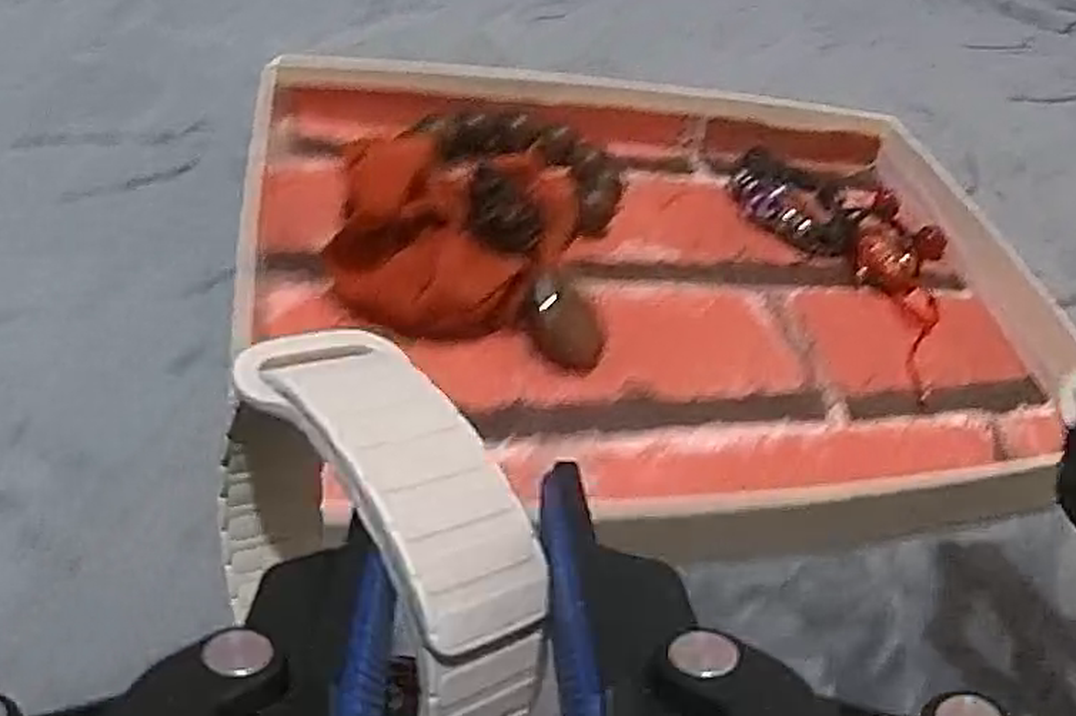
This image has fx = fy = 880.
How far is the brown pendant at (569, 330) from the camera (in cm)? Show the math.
True size ≈ 3.4 cm
Opposite edges: (529, 290), (598, 359)
Apparent size = √((598 − 529)² + (359 − 290)²) = 98 px
Depth = focal length × true size / apparent size = 880 × 3.4 / 98 = 30.5 cm
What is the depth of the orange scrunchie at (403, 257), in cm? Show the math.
True size ≈ 6.2 cm
Opposite edges: (432, 337), (463, 166)
Apparent size = √((463 − 432)² + (337 − 166)²) = 174 px
Depth = focal length × true size / apparent size = 880 × 6.2 / 174 = 31.4 cm
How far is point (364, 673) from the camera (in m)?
0.08
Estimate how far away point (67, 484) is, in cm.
23.1
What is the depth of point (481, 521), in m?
0.10
